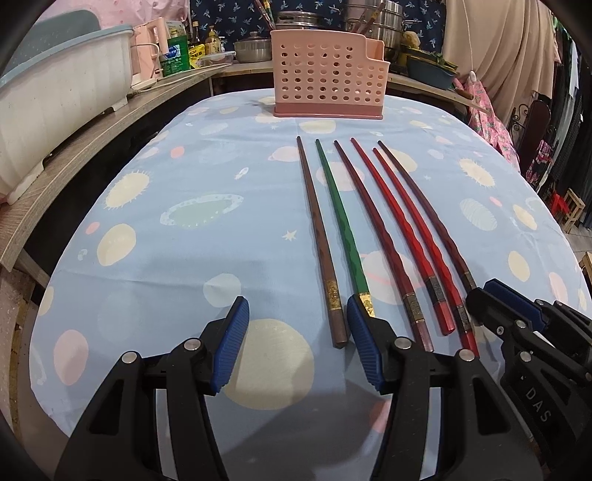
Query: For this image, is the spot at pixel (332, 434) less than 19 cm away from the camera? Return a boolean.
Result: true
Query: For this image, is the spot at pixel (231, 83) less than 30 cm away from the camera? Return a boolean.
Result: false
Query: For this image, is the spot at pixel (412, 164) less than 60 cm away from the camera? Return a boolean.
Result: true
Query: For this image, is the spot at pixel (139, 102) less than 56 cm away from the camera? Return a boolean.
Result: true
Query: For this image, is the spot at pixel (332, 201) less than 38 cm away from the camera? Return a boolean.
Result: true
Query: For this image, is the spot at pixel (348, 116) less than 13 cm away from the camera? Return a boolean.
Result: false
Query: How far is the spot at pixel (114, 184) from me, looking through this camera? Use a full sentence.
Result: The depth of the spot at pixel (114, 184) is 21.7 cm.
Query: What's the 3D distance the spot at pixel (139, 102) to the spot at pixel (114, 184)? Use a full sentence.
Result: From the spot at pixel (139, 102) to the spot at pixel (114, 184) it is 20.7 cm.
